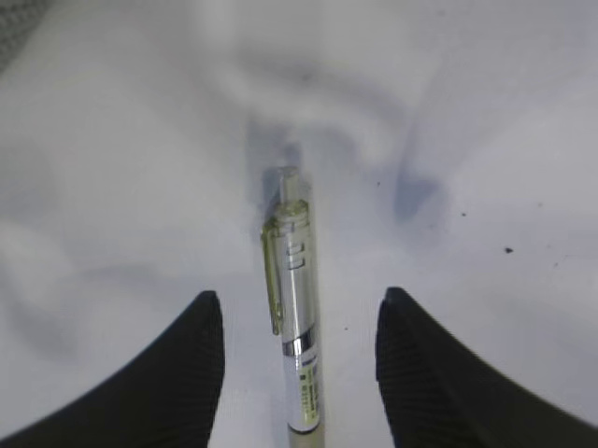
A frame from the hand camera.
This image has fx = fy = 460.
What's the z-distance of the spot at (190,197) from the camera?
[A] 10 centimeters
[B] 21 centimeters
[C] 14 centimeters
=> [C]
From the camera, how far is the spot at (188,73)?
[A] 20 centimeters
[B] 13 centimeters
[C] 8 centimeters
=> [B]
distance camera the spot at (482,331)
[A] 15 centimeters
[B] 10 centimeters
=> [A]
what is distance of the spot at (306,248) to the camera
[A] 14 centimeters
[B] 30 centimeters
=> [A]
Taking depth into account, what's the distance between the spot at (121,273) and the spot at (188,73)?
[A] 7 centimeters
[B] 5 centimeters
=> [A]
